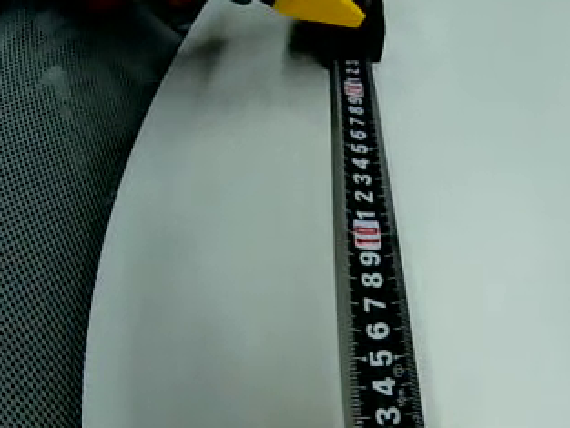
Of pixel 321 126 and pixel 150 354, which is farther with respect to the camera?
pixel 321 126

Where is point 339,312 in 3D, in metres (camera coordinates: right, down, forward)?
(0.021, 0.038, 0.145)

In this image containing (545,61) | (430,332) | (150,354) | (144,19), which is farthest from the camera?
(144,19)

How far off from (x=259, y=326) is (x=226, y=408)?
3.6cm

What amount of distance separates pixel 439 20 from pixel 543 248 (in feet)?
0.618

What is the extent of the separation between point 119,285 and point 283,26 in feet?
0.710

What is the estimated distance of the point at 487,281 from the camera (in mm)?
133

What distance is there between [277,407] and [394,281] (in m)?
0.065

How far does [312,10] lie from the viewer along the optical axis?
0.202 meters

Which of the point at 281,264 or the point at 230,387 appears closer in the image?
the point at 230,387

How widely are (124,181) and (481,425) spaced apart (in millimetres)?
235

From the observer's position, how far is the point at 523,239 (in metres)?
0.137

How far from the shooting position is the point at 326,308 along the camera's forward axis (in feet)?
0.484

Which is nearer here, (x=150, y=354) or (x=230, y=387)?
(x=230, y=387)

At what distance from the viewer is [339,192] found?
0.557 ft

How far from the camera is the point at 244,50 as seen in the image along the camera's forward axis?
276 millimetres

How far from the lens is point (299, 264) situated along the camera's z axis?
6.37 inches

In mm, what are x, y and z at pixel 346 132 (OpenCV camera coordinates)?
(29, -41, 186)

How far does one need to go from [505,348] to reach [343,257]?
72 mm

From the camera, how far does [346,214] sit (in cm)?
15.8

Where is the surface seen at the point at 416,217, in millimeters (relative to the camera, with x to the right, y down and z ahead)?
(55, 1, 157)

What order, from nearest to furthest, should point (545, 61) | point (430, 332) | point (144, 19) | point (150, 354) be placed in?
point (430, 332) → point (150, 354) → point (545, 61) → point (144, 19)

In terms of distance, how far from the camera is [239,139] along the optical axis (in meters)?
0.218
